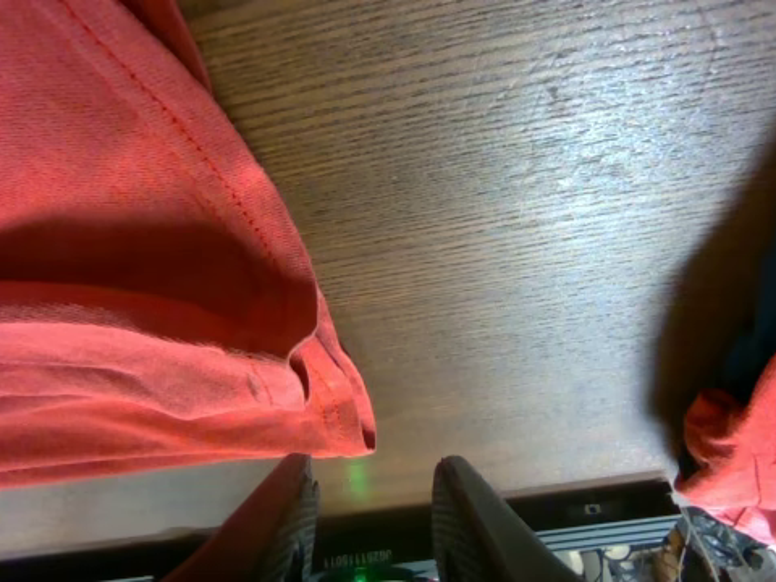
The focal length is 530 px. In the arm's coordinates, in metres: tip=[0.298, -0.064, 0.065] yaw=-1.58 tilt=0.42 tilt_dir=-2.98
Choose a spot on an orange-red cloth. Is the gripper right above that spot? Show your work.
Orange-red cloth: pixel (97, 338)
Going straight down, the gripper lands at: (353, 212)
Gap right in the image ≈ -0.077 m
Gap up in the image ≈ -0.031 m
Image right, in the arm's axes = (cos(yaw), sin(yaw)) = (cos(-1.58), sin(-1.58)) = (-0.009, -1.000)
Image up, in the arm's axes = (-sin(yaw), cos(yaw)) = (1.000, -0.009)
Move = gap right · image right + gap up · image up = -0.077 · (-0.009, -1.000) + (-0.031) · (1.000, -0.009) = (-0.030, 0.077) m
Target = tip + move = (0.298, -0.064) + (-0.030, 0.077) = (0.268, 0.013) m
Distance to move = √((-0.030)² + 0.077²) = 0.083 m
Lined up (within 0.02 m)? 0.083 ≥ 0.02, so no
